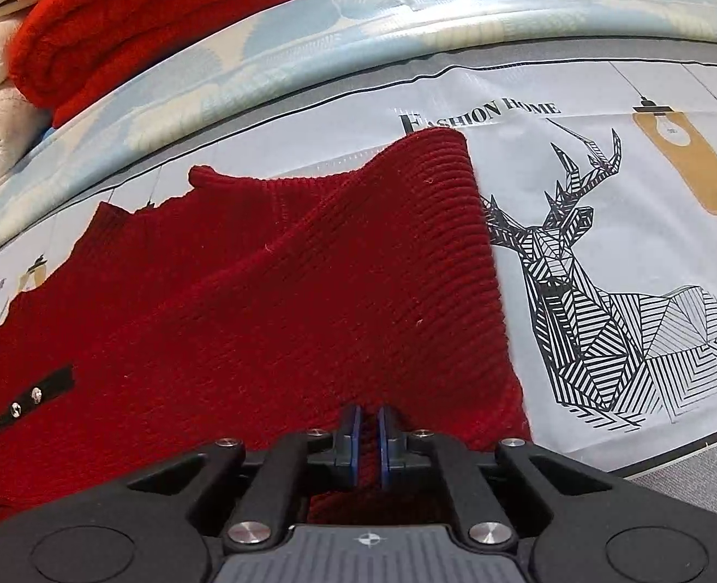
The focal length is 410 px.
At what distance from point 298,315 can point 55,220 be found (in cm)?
39.9

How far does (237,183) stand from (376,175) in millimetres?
131

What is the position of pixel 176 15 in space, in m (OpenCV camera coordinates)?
(-0.267, -0.409, 0.458)

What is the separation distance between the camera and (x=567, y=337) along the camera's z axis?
0.586ft

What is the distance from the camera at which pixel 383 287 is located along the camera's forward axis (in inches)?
6.32

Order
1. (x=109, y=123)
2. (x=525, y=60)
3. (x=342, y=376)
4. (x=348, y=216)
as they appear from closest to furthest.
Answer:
1. (x=342, y=376)
2. (x=348, y=216)
3. (x=525, y=60)
4. (x=109, y=123)

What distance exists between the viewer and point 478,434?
0.13 meters

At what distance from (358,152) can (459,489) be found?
255 millimetres

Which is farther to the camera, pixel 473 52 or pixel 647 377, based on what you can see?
pixel 473 52

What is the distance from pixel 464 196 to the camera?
16.1 cm

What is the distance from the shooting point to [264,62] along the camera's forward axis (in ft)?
1.29

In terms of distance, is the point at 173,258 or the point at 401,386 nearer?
the point at 401,386

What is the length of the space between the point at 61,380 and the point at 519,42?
1.560ft

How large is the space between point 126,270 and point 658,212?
363mm

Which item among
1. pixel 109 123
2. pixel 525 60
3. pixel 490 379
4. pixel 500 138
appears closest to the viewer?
pixel 490 379

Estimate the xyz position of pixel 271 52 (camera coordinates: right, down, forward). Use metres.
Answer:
(-0.100, -0.273, 0.405)

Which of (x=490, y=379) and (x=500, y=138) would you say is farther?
(x=500, y=138)

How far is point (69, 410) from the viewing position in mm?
200

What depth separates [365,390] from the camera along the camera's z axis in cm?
14.9

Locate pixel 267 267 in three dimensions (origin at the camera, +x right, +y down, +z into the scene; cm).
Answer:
(-4.3, -1.2, 19.3)

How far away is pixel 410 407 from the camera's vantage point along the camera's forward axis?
0.459 ft

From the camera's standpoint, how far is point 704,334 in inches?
6.13

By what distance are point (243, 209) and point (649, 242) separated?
0.25 meters
